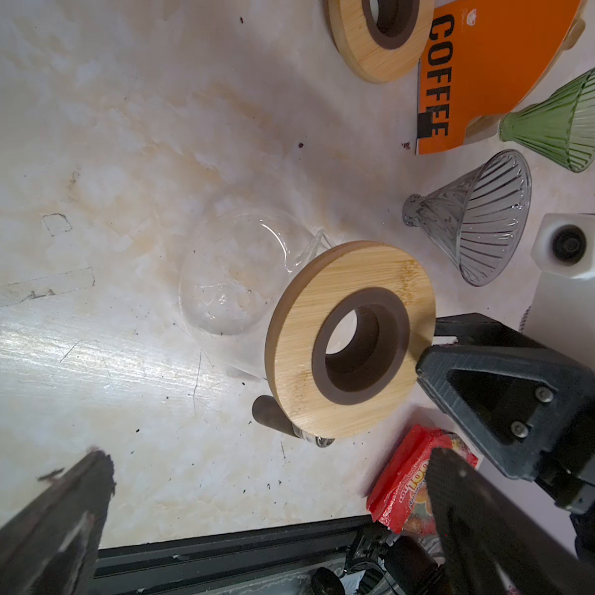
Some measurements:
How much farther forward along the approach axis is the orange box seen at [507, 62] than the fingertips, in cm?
22.8 cm

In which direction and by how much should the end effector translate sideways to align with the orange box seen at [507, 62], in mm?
Right: 184 mm

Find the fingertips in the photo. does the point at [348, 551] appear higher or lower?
Lower

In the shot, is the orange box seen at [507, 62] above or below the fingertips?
Above

